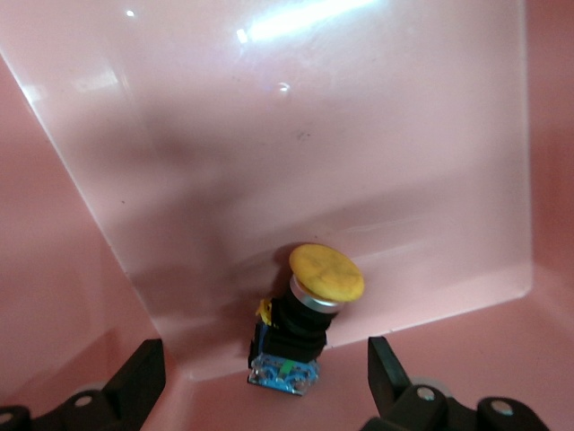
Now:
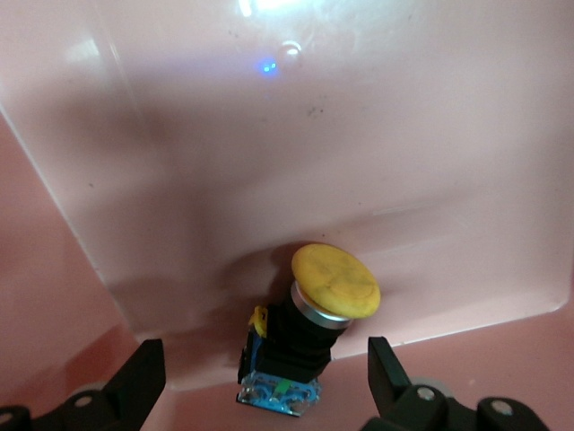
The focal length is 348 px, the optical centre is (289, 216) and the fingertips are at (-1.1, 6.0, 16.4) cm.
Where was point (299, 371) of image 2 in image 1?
[299, 352]
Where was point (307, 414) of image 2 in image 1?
[308, 393]
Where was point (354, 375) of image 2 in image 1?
[349, 359]
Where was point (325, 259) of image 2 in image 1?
[316, 255]
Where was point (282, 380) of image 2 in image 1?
[285, 361]
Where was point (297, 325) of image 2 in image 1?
[296, 312]
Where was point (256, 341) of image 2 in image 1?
[262, 329]
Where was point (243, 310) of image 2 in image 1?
[251, 304]
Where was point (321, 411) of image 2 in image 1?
[321, 390]
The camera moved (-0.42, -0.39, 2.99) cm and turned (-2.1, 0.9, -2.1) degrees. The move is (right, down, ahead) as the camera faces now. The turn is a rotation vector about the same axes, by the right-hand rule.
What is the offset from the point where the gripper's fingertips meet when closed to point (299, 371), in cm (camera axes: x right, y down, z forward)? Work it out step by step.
Match in image 1: (299, 352)
Lens distortion: small
With the camera's turn undone = (299, 352) rotated by (2.1, -0.9, 2.1) degrees = (289, 338)
Parallax in y = 338 - 371 = -33 px
Pixels from centre = 338 - 216 = 122 px
Depth = (focal length * move down - pixels from centre * move ahead) / parallax = (348 * (-0.39) - 122 * 2.99) / (-33) = (-135.72 - 364.78) / (-33) = -500.5 / (-33) = 15.2 cm
Right of the camera = (x - centre x) * depth / focal length = (299 - 289) * 15.2 / 348 = 0.4 cm
Down from the camera = (y - centre y) * depth / focal length = (371 - 216) * 15.2 / 348 = 6.8 cm
From the fingertips = (right, down, depth) - fingertips = (0.4, 6.8, 15.2) - (-1.1, 6.0, 16.4) = (1.5, 0.8, -1.2) cm
Would closing now pinch that exact spot? yes
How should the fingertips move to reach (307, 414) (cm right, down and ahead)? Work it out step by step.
Match in image 1: (308, 393)
Lens distortion: small
With the camera's turn undone = (308, 393) rotated by (2.1, -0.9, 2.1) degrees = (296, 378)
Parallax in y = 378 - 414 = -36 px
Pixels from centre = 378 - 216 = 162 px
Depth = (focal length * move down - pixels from centre * move ahead) / parallax = (348 * (-0.39) - 162 * 2.99) / (-36) = (-135.72 - 484.38) / (-36) = -620.1 / (-36) = 17.2 cm
Right of the camera = (x - centre x) * depth / focal length = (307 - 289) * 17.2 / 348 = 0.9 cm
Down from the camera = (y - centre y) * depth / focal length = (414 - 216) * 17.2 / 348 = 9.8 cm
From the fingertips = (right, down, depth) - fingertips = (0.9, 9.8, 17.2) - (-1.1, 6.0, 16.4) = (2.0, 3.8, 0.8) cm
Would closing now pinch that exact spot? no
